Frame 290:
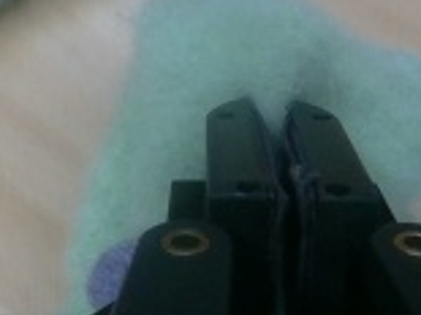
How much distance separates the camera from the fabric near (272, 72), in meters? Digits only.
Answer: 0.091
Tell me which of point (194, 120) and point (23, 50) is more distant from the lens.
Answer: point (23, 50)
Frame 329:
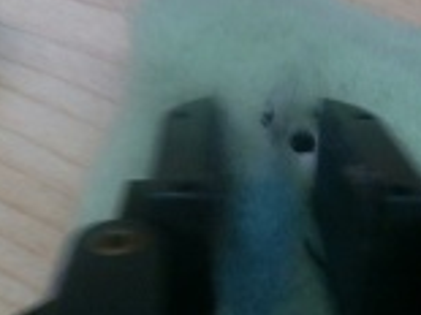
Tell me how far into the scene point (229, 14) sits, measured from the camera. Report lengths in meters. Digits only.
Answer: 0.097
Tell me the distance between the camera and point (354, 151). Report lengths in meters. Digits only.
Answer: 0.075
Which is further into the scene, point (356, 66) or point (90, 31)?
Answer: point (90, 31)
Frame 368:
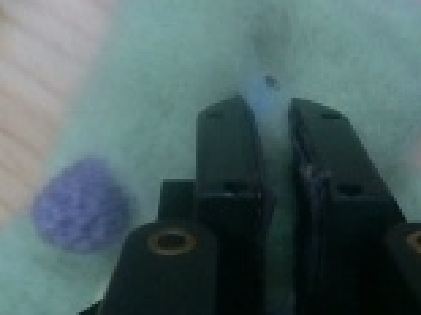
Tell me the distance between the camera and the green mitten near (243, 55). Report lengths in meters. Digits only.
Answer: 0.092
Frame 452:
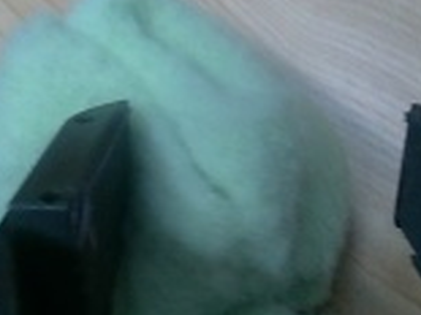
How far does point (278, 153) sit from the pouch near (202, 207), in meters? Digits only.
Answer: 0.014
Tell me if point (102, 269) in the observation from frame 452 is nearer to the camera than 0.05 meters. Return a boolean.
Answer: False
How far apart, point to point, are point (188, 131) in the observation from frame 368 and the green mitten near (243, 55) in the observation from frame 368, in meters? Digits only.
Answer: 0.015
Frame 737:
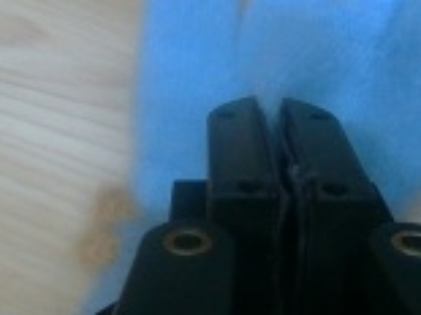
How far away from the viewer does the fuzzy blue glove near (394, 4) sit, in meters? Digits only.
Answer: 0.161
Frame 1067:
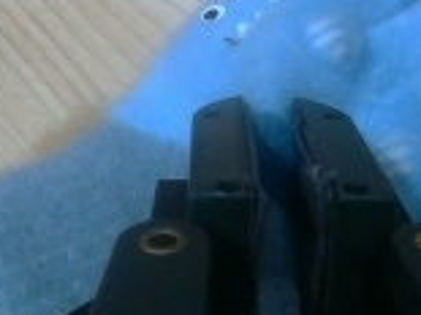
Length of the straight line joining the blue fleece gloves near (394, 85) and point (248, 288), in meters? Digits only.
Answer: 0.045
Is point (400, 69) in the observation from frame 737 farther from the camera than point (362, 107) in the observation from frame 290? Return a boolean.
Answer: True
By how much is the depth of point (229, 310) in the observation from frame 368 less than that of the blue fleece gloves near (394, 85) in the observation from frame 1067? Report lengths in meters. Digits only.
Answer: 0.027
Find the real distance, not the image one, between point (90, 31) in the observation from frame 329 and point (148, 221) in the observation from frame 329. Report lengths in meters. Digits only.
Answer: 0.079
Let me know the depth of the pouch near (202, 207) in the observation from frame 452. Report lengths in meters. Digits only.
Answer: 0.088
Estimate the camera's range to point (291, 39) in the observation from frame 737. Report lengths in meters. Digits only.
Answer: 0.158
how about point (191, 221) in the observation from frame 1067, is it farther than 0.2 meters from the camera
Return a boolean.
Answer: False
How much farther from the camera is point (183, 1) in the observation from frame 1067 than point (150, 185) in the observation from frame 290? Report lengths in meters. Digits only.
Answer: 0.058
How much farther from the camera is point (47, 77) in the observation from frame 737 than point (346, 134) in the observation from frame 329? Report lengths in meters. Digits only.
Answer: 0.078
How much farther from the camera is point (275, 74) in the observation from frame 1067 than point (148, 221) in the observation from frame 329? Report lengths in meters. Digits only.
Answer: 0.033
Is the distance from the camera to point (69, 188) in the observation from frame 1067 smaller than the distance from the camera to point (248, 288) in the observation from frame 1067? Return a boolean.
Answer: False
